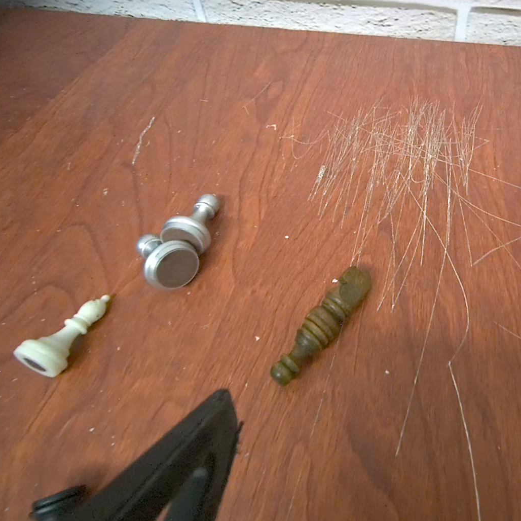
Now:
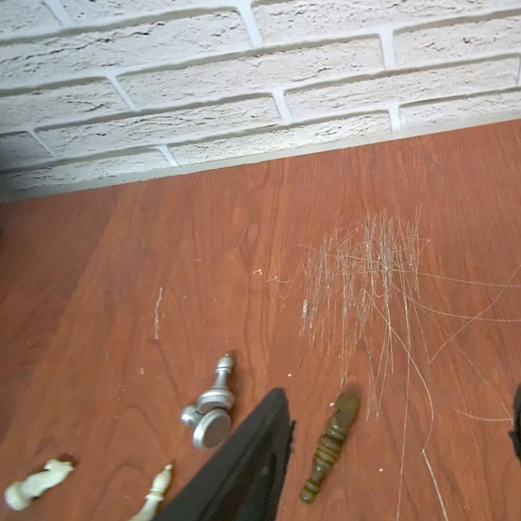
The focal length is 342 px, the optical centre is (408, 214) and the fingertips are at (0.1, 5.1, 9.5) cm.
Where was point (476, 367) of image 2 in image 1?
out of view
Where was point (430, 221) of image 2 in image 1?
[491, 123]
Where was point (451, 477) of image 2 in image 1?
[485, 405]
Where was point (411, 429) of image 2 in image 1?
[436, 333]
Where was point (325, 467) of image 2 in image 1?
[313, 343]
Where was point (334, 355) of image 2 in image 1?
[348, 229]
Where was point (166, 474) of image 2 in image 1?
[100, 304]
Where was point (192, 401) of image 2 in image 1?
[156, 231]
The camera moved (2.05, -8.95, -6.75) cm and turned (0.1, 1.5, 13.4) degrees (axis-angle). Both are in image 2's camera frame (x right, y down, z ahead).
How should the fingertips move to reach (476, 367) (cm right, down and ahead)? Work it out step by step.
Match in image 1: out of view, so can't triangulate
Depth ≈ 26.2 cm
Right of the camera ≈ 5.2 cm
Down from the camera ≈ 11.0 cm
From the fingertips = (right, down, depth) - fingertips = (5.2, 11.0, 26.2) - (0.1, 5.1, 9.5) = (5.1, 5.9, 16.7) cm
Would the fingertips close on that exact spot? no
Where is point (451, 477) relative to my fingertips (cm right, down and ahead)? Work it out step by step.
Match in image 1: (485, 405)
Lens distortion: small, but non-square pixels can throw off triangulation
Depth ≈ 22.4 cm
Right of the camera ≈ 2.9 cm
Down from the camera ≈ 16.1 cm
From the fingertips = (right, down, depth) - fingertips = (2.9, 16.1, 22.4) - (0.1, 5.1, 9.5) = (2.8, 11.0, 12.9) cm
Would the fingertips close on that exact spot? no
